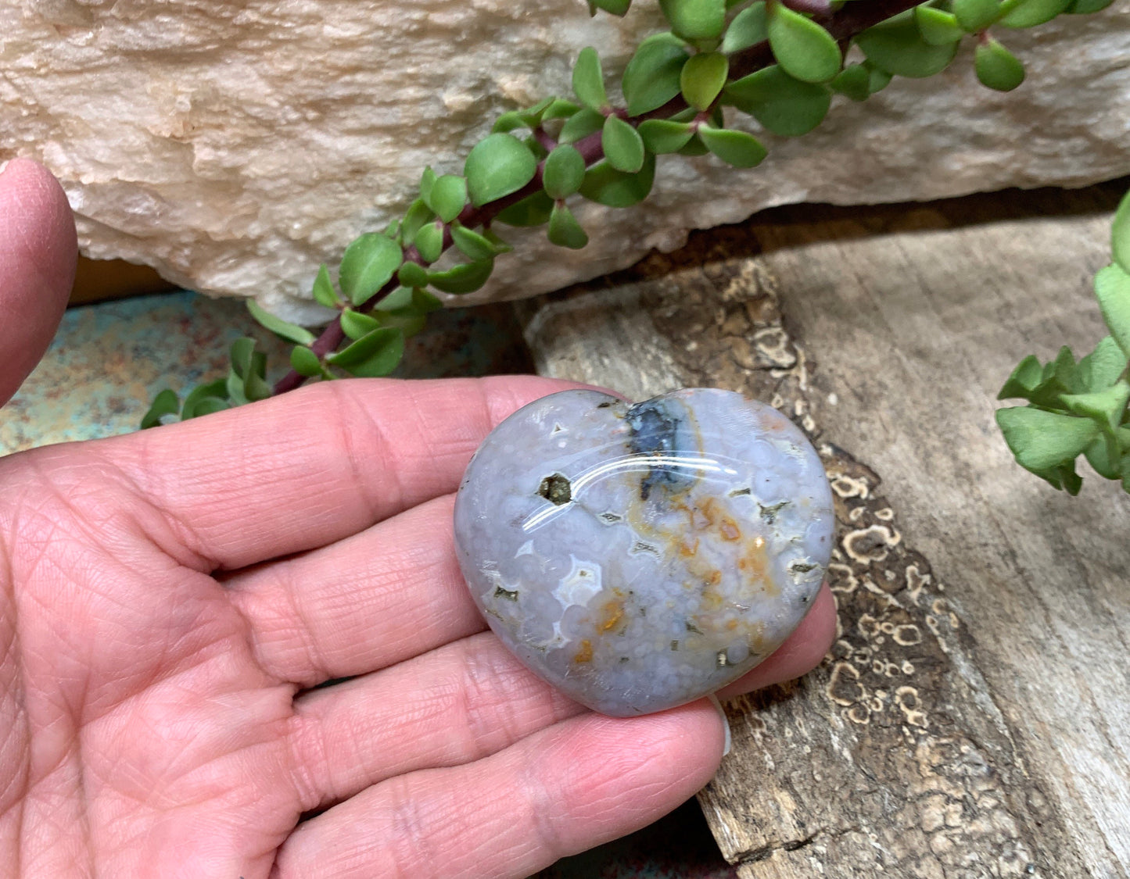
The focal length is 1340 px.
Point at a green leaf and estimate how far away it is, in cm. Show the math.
Pixel: (781, 101)
Endpoints: (726, 87), (826, 113)
Span in pixels = √((826 − 726)² + (113 − 87)²) = 103 px
Real span ≈ 1.6 cm
Distance from the camera = focal length × real span / span in pixels = 1340 × 1.6 / 103 = 20.8 cm
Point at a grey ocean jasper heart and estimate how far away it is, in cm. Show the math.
Pixel: (642, 541)
Endpoints: (459, 555), (832, 525)
Span in pixels = √((832 − 459)² + (555 − 525)²) = 374 px
Real span ≈ 5.7 cm
Distance from the camera = focal length × real span / span in pixels = 1340 × 5.7 / 374 = 20.4 cm
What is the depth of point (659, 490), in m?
0.203
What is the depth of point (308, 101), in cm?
23.3
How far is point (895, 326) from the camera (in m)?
0.258
